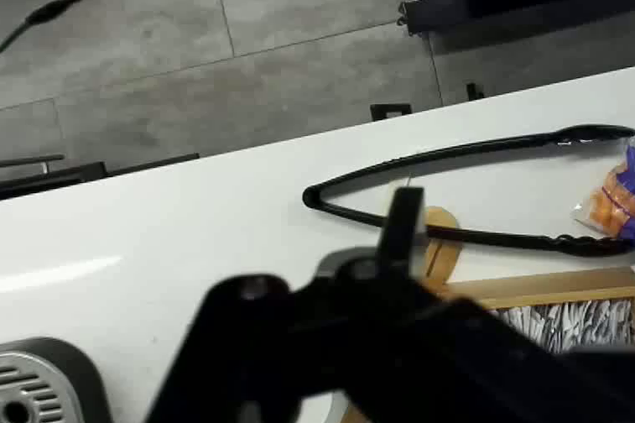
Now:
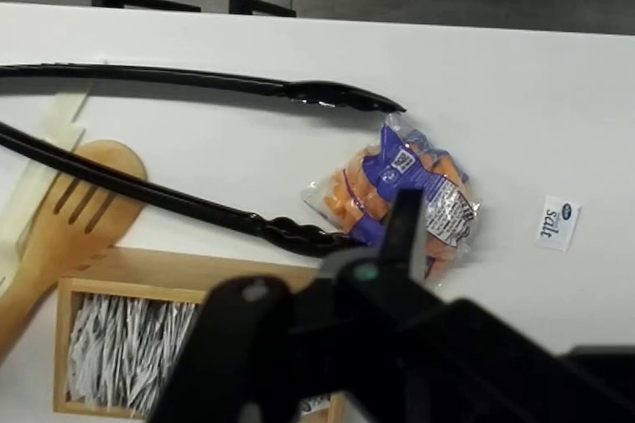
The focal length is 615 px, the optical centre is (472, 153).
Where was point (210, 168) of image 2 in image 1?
[501, 210]
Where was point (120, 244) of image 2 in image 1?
[449, 281]
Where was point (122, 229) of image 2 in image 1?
[449, 269]
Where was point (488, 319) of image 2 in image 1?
on the gripper
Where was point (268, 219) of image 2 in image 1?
[553, 238]
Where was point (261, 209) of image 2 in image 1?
[546, 231]
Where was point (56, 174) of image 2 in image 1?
hidden
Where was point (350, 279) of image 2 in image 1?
on the gripper
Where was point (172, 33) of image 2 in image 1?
[458, 120]
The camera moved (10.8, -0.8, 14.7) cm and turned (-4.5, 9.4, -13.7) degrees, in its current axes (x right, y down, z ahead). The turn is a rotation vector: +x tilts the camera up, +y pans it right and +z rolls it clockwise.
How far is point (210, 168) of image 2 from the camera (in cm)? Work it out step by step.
Match in image 1: (501, 210)
Lens distortion: small
Corrected for the turn = (501, 210) rotated by (4.5, -9.4, 13.7) degrees = (392, 155)
Shift in x = 392 - 210 = 182 px
Pixels from centre = 392 - 472 = -80 px
Depth = (focal length · move right - pixels from centre · move ahead) / shift = (615 · 10.8 - (-80) · 14.7) / 182 = (6642 - (-1176)) / 182 = 7818 / 182 = 43.0 cm
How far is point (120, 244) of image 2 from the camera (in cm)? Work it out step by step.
Match in image 1: (449, 281)
Lens distortion: small
Corrected for the turn = (449, 281) rotated by (4.5, -9.4, 13.7) degrees = (324, 213)
Shift in x = 324 - 120 = 204 px
Pixels from centre = 324 - 472 = -148 px
Depth = (focal length · move right - pixels from centre · move ahead) / shift = (615 · 10.8 - (-148) · 14.7) / 204 = (6642 - (-2175.6)) / 204 = 8817.6 / 204 = 43.2 cm
